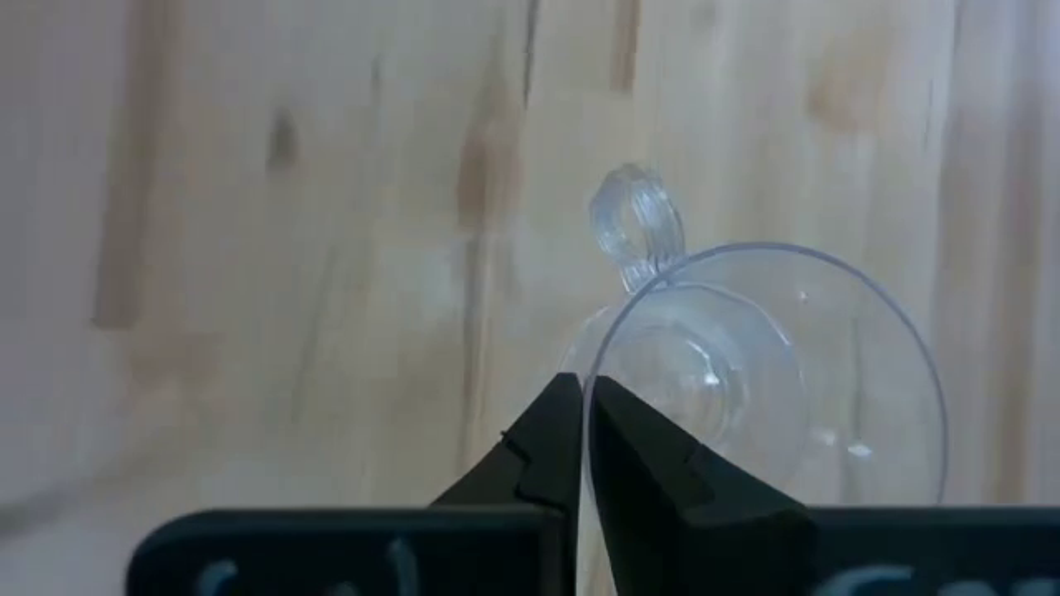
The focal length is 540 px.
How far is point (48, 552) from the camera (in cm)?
16.6
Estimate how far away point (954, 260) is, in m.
0.279
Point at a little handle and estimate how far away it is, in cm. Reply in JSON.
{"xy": [633, 224], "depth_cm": 22.4}
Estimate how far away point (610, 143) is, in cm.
22.2
